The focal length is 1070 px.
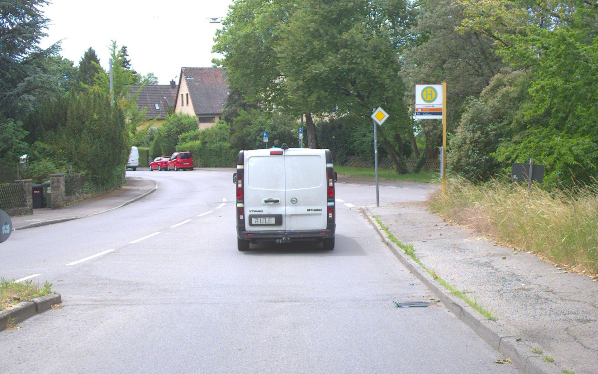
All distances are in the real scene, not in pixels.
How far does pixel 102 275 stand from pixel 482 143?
1536 cm

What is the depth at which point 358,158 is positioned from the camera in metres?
74.1

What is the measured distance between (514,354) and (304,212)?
10634 mm

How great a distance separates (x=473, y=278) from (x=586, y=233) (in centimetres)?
157

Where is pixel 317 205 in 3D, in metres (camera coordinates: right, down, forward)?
(0.37, 0.40, 18.96)

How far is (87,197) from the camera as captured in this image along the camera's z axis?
43003mm

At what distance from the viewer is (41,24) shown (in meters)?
47.8

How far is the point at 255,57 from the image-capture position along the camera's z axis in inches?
2876

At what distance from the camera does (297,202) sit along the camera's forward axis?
1897 cm

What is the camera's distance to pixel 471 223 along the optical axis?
77.0ft

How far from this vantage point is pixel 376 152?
72015 mm

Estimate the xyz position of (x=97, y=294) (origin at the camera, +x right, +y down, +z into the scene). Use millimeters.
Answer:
(-2519, 1390, 13442)

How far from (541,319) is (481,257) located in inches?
260

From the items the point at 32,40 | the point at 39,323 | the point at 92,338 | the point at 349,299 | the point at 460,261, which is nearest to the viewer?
the point at 92,338

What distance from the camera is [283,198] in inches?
745

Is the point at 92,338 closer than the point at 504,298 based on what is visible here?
Yes

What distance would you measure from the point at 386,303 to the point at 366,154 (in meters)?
61.3

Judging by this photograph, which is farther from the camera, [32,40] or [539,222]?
[32,40]

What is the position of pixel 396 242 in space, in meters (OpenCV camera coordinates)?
(1.95, 1.16, 21.01)

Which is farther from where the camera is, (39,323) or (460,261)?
(460,261)

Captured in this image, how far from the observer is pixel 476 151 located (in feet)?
96.1

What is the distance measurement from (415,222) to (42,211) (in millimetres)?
16258

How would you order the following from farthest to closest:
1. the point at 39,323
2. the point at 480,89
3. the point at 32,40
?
the point at 32,40
the point at 480,89
the point at 39,323
